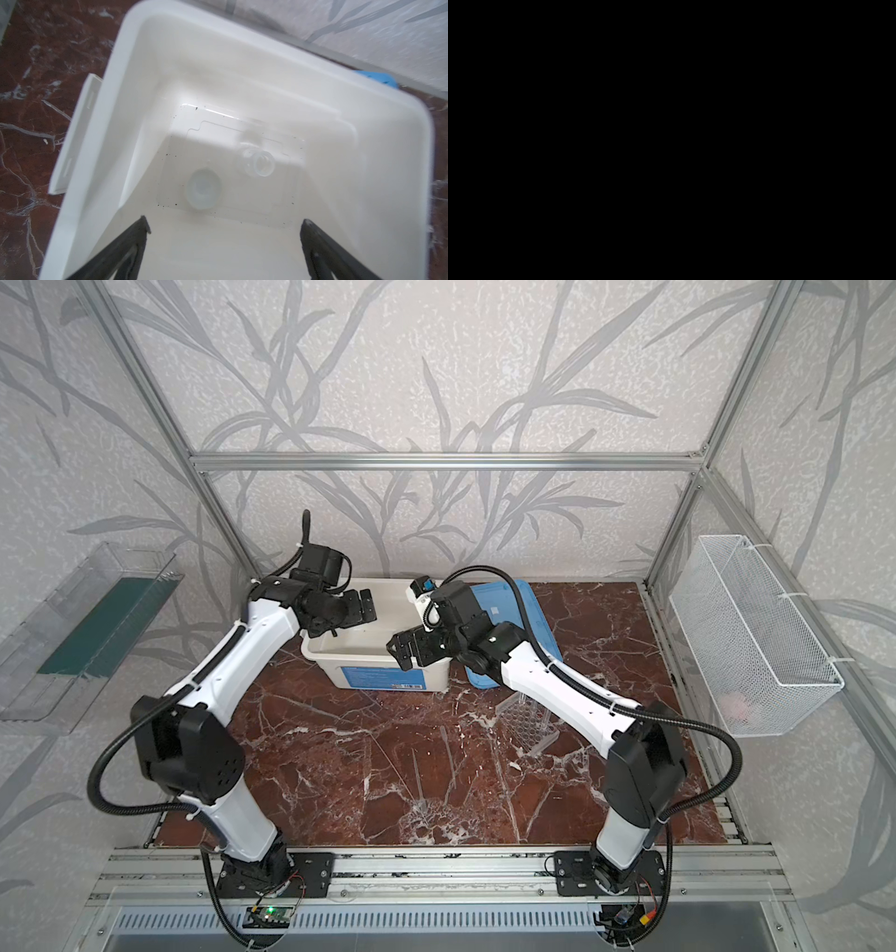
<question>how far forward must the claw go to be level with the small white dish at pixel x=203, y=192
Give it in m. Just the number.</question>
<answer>0.143</answer>
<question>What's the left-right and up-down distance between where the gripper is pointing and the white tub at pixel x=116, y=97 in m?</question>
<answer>left: 0.080, then up: 0.061</answer>
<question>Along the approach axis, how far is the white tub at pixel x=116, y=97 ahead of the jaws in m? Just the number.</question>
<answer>0.060</answer>
